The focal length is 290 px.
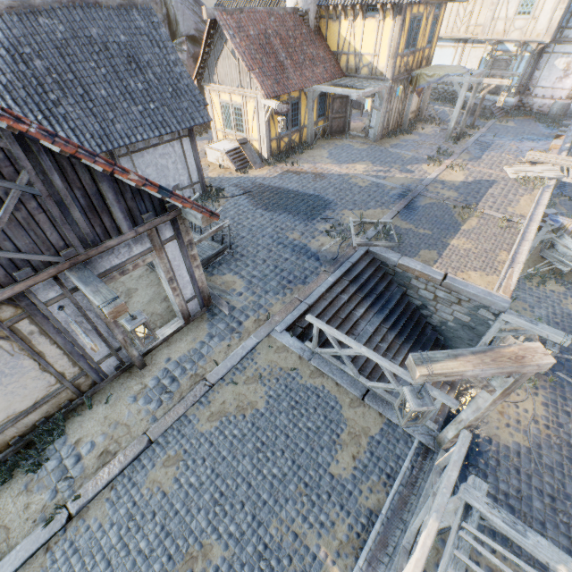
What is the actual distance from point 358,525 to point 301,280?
5.64 meters

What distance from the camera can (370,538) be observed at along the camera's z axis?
167 inches

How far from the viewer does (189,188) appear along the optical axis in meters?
11.1

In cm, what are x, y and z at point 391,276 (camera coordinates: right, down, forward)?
(354, -31, 955)

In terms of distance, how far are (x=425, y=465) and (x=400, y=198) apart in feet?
32.6

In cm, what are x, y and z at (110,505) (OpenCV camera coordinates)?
(-287, 359, 468)

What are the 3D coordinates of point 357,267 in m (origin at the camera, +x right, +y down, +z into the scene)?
(2.25, -0.58, 9.05)

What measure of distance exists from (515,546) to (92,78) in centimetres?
1625

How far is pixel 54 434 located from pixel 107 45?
10471 mm

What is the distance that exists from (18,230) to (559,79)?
28974 millimetres

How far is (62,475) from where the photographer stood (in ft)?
16.4

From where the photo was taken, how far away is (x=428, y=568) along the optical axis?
21.0 ft

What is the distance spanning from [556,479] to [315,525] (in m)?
7.49

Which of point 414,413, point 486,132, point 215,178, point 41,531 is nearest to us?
point 414,413

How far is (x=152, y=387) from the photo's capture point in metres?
6.13

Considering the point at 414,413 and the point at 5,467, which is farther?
the point at 5,467

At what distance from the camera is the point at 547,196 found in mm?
11641

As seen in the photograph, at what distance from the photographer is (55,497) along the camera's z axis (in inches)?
188

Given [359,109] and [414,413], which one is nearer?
[414,413]

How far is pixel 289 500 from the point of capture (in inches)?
184

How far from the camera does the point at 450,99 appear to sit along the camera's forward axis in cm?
2327

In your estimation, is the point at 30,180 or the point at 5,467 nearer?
the point at 30,180

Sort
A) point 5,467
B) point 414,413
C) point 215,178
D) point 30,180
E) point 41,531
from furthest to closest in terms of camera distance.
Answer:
point 215,178 > point 5,467 > point 41,531 > point 30,180 > point 414,413
